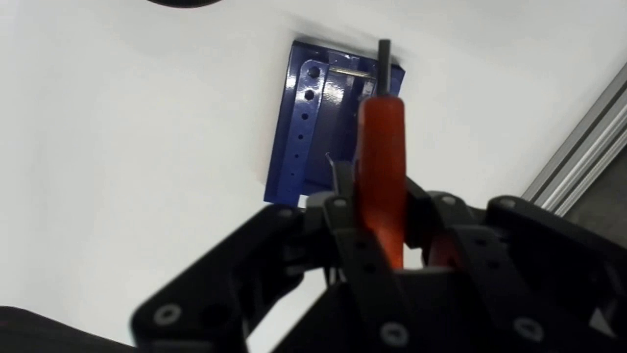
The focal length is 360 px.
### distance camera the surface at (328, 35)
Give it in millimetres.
It's 399 millimetres away.

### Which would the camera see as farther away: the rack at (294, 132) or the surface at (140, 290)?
The surface at (140, 290), by depth.

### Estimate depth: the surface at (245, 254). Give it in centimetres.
Approximately 9.9 centimetres.

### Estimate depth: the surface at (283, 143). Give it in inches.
Roughly 16.5 inches from the viewpoint.

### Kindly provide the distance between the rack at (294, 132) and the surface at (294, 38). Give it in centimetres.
Straight line: 10.3 centimetres.

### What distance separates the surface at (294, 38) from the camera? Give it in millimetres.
Around 400 millimetres.

